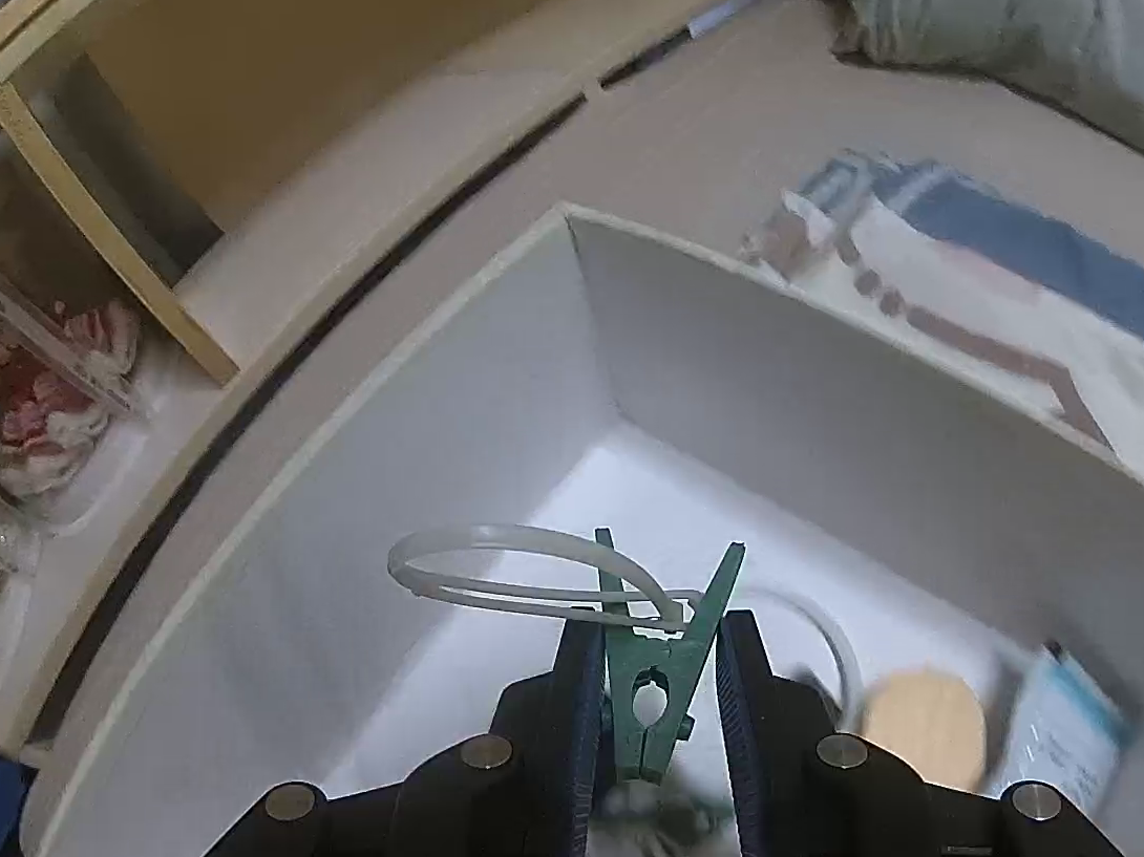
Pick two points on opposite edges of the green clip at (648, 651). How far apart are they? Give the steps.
True size ≈ 1.9 cm
Edges: (605, 639), (702, 668)
Size in the image = sqrt((702 - 605)^2 + (668 - 639)^2) = 101 px
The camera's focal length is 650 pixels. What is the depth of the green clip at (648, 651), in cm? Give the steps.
Distance = focal length * true size / size in the image = 650 * 1.9 / 101 = 12.2 cm
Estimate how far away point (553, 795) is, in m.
0.073
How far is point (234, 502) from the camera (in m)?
0.330
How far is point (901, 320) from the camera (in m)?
0.280
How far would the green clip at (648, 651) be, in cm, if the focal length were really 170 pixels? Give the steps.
Distance = focal length * true size / size in the image = 170 * 1.9 / 101 = 3.2 cm
